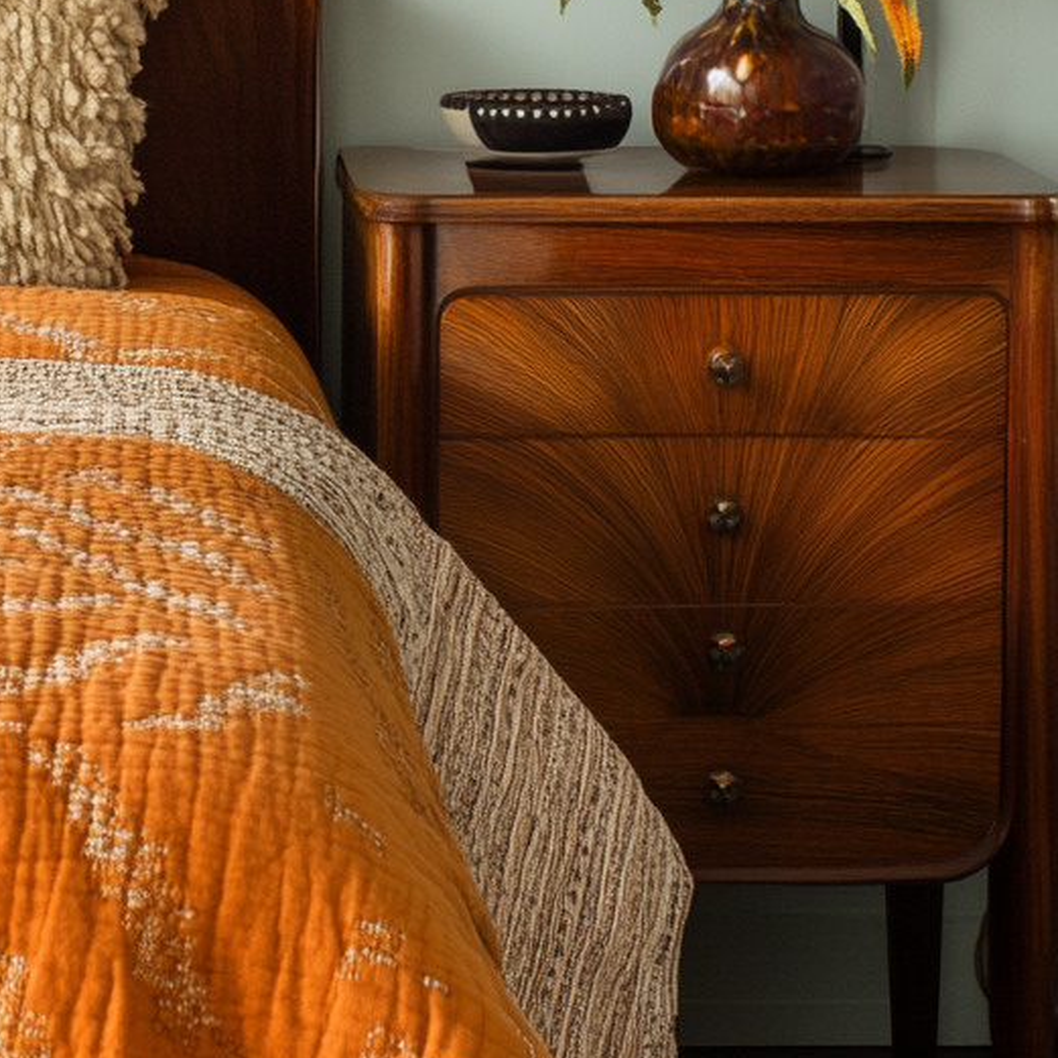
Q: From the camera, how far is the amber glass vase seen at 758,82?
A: 2.11 m
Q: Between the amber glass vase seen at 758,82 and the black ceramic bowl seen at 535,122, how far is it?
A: 0.18 m
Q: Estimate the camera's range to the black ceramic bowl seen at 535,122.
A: 2.16 m
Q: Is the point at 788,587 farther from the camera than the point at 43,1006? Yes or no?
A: Yes
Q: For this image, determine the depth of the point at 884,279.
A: 2.01 m
